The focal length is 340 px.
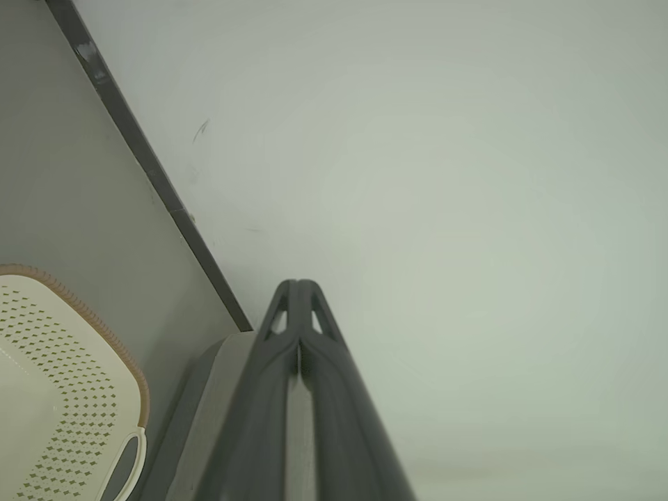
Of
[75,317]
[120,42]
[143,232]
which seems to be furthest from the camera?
[143,232]

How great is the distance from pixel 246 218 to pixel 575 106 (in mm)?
717

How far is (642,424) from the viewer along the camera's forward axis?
124.2 cm

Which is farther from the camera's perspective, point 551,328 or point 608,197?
point 551,328

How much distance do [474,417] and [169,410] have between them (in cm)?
107.7

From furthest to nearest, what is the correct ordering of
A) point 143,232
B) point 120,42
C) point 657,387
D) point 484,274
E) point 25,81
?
1. point 657,387
2. point 484,274
3. point 143,232
4. point 120,42
5. point 25,81

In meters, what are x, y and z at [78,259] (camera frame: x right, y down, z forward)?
(-0.454, 0.016, 0.565)

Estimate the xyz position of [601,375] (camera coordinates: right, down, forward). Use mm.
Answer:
(822, 384, 1097)

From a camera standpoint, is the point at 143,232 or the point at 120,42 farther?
the point at 143,232

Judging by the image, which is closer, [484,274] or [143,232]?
[143,232]

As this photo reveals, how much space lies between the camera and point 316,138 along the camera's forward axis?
71.0cm

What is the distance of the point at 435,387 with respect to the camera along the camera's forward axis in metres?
1.21

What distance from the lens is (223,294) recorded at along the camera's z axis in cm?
100.3

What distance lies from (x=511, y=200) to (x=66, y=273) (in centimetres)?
88.7

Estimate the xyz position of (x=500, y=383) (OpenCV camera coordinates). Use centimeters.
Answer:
(54.7, 43.7, 117.0)

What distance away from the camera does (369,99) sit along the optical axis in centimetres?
66.0

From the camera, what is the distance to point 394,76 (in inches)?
24.97

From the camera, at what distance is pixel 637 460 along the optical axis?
1377 mm

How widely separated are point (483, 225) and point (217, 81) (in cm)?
65.8

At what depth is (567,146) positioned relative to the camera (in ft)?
2.27

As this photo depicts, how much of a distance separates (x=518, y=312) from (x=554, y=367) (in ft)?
0.96

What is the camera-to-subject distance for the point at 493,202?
0.78 metres

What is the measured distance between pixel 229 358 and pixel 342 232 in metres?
0.39
